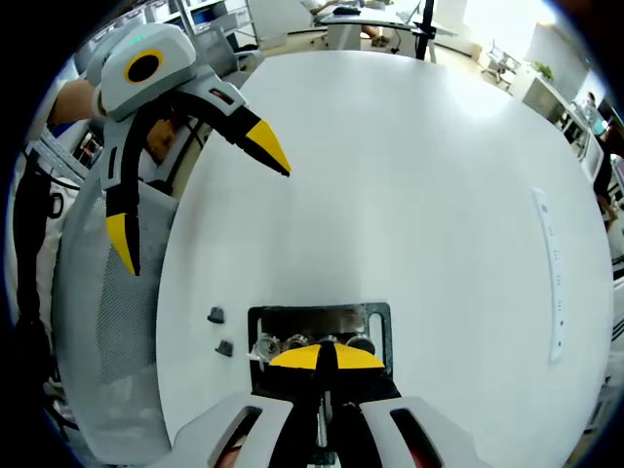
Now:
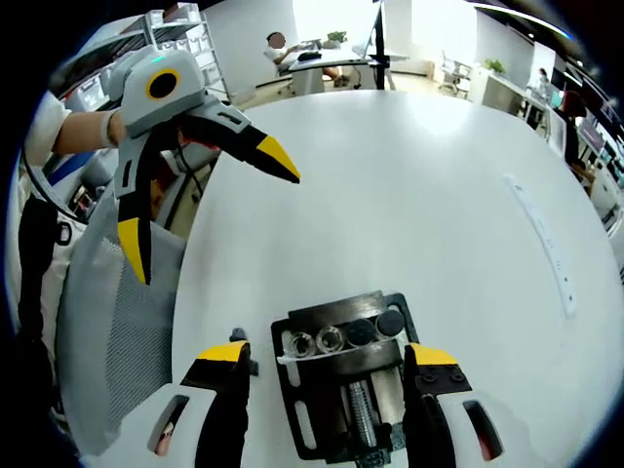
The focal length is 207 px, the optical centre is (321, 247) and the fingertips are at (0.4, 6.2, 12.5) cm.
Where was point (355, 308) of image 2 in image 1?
[330, 320]
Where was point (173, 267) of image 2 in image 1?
[164, 226]
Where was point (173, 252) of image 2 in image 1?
[164, 211]
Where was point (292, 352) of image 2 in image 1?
[259, 353]
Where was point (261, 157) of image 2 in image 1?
[251, 145]
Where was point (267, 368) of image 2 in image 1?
[240, 352]
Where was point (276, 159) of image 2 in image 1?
[265, 150]
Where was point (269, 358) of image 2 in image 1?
[243, 343]
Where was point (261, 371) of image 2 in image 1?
[235, 354]
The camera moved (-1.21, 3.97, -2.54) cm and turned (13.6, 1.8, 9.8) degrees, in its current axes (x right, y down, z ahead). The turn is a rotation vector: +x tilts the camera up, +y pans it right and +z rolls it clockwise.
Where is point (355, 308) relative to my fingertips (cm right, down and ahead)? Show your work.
Match in image 1: (330, 320)
Lens distortion: small
Without the rotation = (330, 320) rotated by (-13.6, -1.8, -9.8) degrees = (343, 379)
Parallax in y = 379 - 308 = 71 px
Pixels from centre = 379 - 247 = 132 px
Depth = (focal length · move down - pixels from centre · move ahead) / parallax = (207 · 3.97 - 132 · (-2.54)) / 71 = (821.79 - (-335.28)) / 71 = 1157.07 / 71 = 16.3 cm
Right of the camera ≈ 2.8 cm
Down from the camera ≈ 5.0 cm
Offset = (right, down, depth) - fingertips = (2.8, 5.0, 16.3) - (0.4, 6.2, 12.5) = (2.4, -1.2, 3.8) cm
Is that point where the fingertips would close? no
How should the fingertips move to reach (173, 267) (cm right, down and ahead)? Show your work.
Match in image 1: (164, 226)
Lens distortion: noticeable, but triangulation still works here
Without the rotation = (164, 226) rotated by (-13.6, -1.8, -9.8) degrees = (153, 304)
Parallax in y = 304 - 267 = 37 px
Pixels from centre = 304 - 247 = 57 px
Depth = (focal length · move down - pixels from centre · move ahead) / parallax = (207 · 3.97 - 57 · (-2.54)) / 37 = (821.79 - (-144.78)) / 37 = 966.57 / 37 = 26.1 cm
Right of the camera ≈ -23.0 cm
Down from the camera ≈ 3.1 cm
Offset = (right, down, depth) - fingertips = (-23.0, 3.1, 26.1) - (0.4, 6.2, 12.5) = (-23.4, -3.1, 13.6) cm
Is that point where the fingertips would close? no
